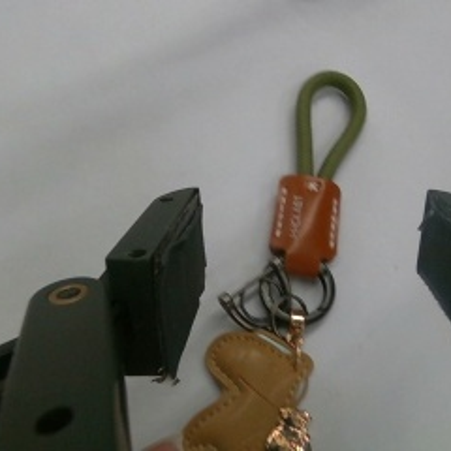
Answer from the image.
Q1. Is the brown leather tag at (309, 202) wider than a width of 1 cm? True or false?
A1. True.

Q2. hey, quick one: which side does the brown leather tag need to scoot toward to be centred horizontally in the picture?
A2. left

